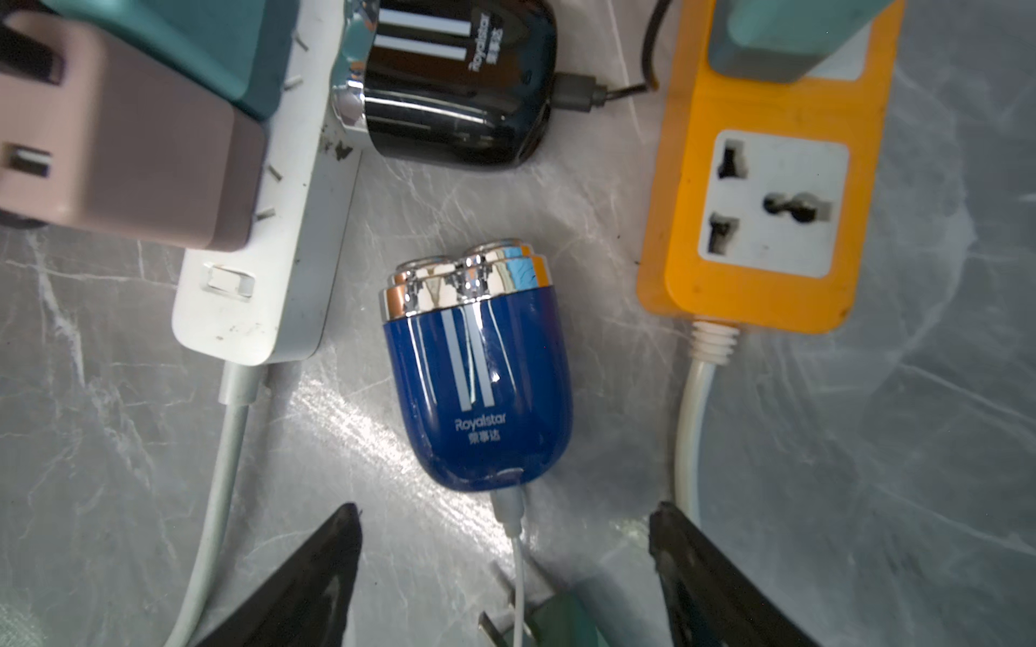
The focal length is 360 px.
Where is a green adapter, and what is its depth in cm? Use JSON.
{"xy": [566, 621], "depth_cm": 12.7}
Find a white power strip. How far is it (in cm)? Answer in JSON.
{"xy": [269, 291], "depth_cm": 12.1}
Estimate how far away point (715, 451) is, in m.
0.129
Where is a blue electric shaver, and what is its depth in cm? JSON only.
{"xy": [477, 381], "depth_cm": 10.6}
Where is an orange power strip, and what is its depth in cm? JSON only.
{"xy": [745, 269], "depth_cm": 9.9}
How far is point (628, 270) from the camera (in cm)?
13.2
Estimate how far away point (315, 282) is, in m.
0.135
